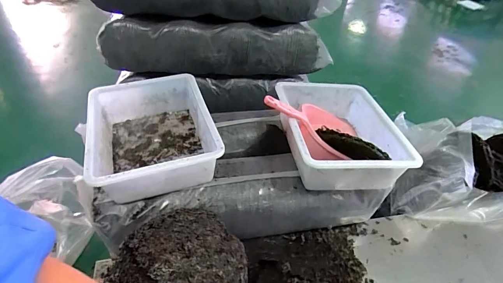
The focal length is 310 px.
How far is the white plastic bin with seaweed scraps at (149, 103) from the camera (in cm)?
76.7
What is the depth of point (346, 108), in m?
0.756
